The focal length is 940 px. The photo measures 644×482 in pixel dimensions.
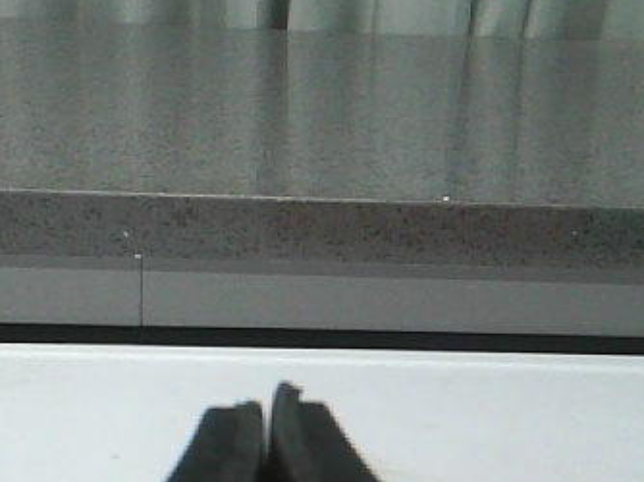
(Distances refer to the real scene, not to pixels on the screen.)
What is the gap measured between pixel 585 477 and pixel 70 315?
0.305 metres

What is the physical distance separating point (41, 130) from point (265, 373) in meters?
0.242

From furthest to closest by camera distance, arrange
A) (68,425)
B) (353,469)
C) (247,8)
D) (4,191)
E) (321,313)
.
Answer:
(247,8), (321,313), (4,191), (68,425), (353,469)

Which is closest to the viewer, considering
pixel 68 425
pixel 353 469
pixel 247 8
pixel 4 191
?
pixel 353 469

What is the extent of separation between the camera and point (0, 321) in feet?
1.854

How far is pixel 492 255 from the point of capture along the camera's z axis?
560mm

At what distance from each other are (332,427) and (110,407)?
40.8 centimetres

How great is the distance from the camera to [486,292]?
0.581 metres

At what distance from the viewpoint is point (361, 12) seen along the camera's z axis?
1067 mm

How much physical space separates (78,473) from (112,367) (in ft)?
0.332

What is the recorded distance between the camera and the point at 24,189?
0.524 metres

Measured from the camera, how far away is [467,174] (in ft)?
1.951

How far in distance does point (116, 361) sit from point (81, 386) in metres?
0.034

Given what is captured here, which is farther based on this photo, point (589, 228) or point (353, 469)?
point (589, 228)

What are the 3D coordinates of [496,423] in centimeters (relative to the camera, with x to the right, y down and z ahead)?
(9.3, 9.7, 51.2)

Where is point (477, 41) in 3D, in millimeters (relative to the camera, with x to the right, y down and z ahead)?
(170, -220, 1057)

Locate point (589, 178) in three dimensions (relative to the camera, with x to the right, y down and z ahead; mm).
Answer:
(166, -39, 603)

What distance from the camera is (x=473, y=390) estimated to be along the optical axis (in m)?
0.543

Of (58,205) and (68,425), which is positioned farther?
(58,205)

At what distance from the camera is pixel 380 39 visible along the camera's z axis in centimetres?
104.6

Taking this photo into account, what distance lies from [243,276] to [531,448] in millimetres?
189

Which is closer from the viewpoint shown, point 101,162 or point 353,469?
point 353,469

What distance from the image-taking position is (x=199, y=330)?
0.581 meters
